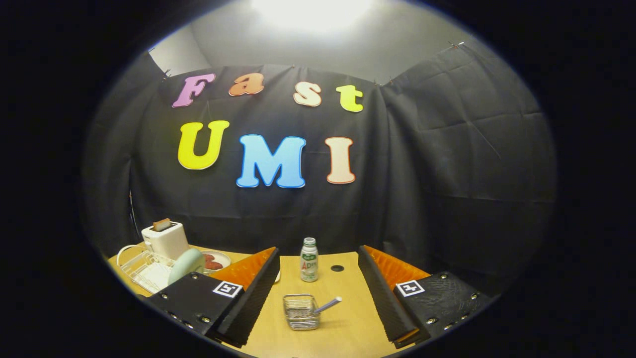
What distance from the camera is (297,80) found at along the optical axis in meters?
0.83

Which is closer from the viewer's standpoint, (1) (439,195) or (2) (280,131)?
(1) (439,195)

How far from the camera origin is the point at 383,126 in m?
0.92

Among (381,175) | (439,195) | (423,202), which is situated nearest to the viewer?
(439,195)

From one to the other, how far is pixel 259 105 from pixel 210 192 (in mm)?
598

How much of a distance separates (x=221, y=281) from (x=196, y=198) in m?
0.83

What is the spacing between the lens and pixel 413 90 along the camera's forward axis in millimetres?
699

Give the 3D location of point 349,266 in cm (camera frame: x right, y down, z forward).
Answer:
(10.9, 37.5, 57.9)

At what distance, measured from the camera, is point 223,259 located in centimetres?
51.4

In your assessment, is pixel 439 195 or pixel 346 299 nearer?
pixel 346 299

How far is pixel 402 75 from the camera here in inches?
30.25

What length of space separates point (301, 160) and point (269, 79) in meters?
0.66

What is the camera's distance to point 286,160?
2.674 feet

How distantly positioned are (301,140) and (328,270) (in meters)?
0.73

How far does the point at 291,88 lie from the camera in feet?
2.69

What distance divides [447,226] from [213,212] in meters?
1.08

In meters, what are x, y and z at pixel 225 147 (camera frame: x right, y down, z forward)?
(-0.497, -0.221, 0.712)

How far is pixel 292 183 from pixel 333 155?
28.5 cm

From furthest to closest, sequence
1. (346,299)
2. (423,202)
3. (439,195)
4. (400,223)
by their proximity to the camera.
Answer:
1. (400,223)
2. (423,202)
3. (439,195)
4. (346,299)

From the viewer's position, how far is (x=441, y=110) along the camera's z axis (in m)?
0.54

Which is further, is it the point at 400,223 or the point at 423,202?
the point at 400,223

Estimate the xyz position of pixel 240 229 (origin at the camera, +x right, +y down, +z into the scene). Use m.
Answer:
(-0.410, 0.253, 0.718)

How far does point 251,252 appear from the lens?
2.371 feet
